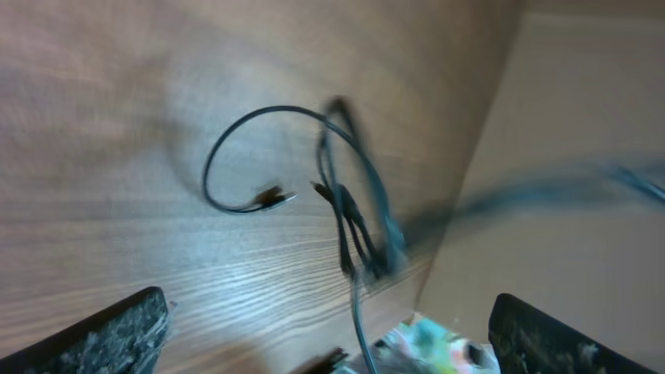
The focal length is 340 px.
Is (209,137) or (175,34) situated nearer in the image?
(175,34)

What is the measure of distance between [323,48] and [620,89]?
0.70 meters

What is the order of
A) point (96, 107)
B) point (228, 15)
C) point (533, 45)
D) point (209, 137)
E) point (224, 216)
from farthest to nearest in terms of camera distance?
point (533, 45), point (224, 216), point (209, 137), point (228, 15), point (96, 107)

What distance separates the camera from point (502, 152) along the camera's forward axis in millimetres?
796

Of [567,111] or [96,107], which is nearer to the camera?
[96,107]

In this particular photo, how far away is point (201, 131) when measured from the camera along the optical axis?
24.0 cm

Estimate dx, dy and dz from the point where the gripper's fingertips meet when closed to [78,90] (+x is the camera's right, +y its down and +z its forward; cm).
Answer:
(-13.4, -8.5, 8.1)

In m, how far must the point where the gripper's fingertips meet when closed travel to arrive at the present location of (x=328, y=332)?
0.47

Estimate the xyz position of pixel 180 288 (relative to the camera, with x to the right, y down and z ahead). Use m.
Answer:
(-0.124, 0.081, 0.272)

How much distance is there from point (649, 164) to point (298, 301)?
2.381ft

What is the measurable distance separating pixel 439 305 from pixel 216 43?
2.787ft

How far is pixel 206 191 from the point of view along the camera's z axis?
261 mm

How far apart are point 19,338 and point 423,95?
49.7 cm

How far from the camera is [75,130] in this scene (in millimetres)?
181

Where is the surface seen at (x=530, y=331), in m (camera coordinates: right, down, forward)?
(0.046, 0.033, 0.077)

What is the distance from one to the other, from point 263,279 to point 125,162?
0.627 ft

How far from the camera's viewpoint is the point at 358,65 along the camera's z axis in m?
0.36

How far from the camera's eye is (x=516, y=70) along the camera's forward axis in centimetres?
78.1

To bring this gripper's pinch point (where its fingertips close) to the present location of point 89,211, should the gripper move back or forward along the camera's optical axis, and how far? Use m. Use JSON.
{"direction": "forward", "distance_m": 0.105}

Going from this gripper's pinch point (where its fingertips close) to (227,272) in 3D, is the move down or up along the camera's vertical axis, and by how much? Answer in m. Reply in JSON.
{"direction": "down", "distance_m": 0.044}

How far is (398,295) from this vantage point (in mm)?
741

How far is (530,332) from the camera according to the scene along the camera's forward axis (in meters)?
0.08

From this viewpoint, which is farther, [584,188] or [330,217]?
[584,188]

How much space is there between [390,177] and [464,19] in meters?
0.28

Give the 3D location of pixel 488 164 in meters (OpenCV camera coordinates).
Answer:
(0.377, -0.057, 0.814)

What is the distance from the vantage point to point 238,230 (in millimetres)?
301

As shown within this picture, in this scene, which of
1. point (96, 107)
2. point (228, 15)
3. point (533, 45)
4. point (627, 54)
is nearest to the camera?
point (96, 107)
